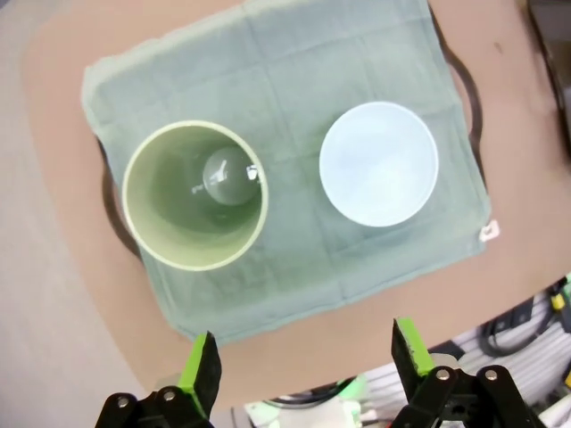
**Let me know the depth of point column 222, row 356. (in cm) Number only.**
38.5

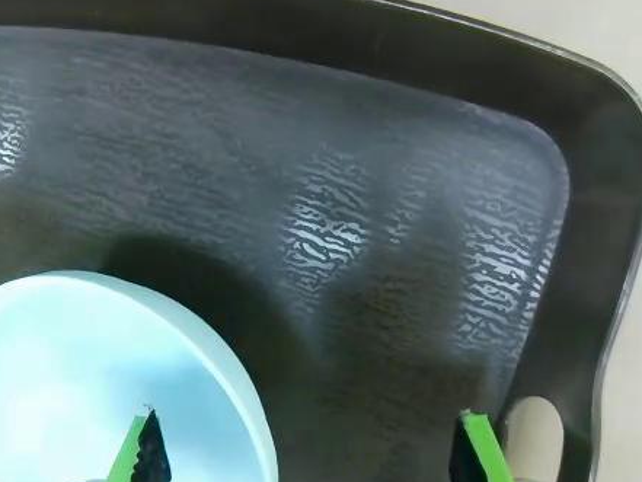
**Let me know the depth of point column 47, row 83. (in cm) Number only.**
17.2

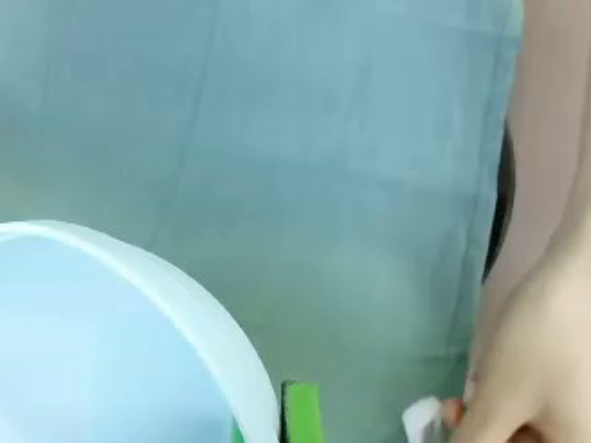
**Let me know the depth of point column 472, row 231. (in cm) Number only.**
39.0

